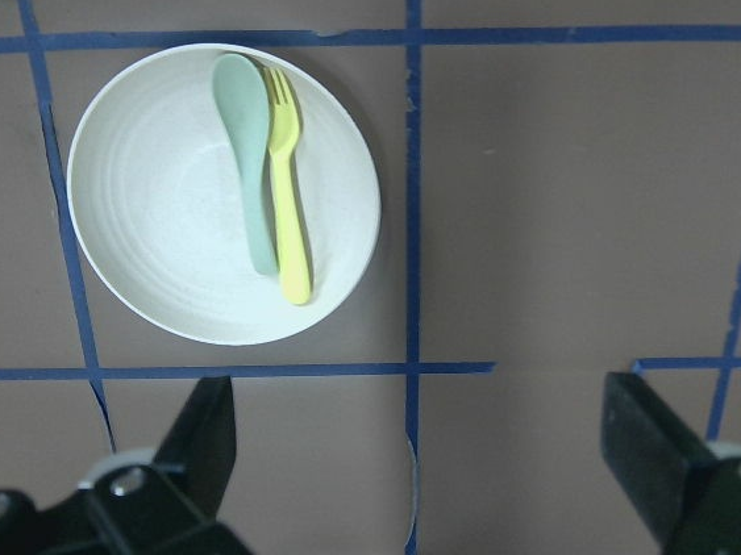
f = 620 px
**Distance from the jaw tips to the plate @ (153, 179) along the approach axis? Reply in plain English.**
About 26.1 cm along the axis.

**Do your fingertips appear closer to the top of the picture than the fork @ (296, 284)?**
No.

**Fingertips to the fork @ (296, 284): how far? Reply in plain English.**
26.9 cm away.

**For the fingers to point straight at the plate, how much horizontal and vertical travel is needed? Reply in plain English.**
You'd go 16.5 cm left and 2.4 cm up.

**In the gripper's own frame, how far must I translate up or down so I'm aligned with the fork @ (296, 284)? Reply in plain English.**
It's 4.8 cm down in the gripper's frame.

